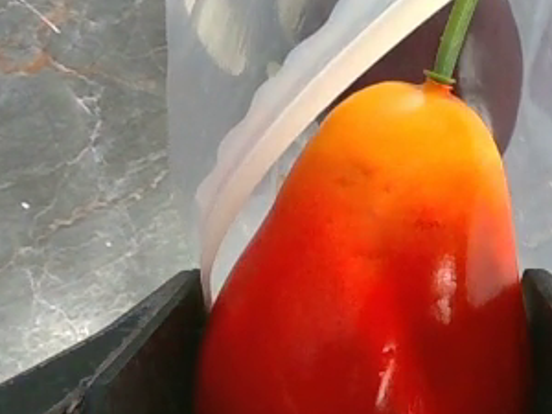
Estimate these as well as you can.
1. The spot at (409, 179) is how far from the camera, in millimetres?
Approximately 110 mm.
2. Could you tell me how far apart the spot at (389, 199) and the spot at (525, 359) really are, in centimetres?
It comes to 4.0 cm.
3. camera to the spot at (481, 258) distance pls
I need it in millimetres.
Roughly 112 mm.
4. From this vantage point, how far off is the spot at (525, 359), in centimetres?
12.2 cm from the camera.
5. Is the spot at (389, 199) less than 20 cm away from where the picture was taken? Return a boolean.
True
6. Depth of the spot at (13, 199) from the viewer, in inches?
Somewhere near 9.3 in.
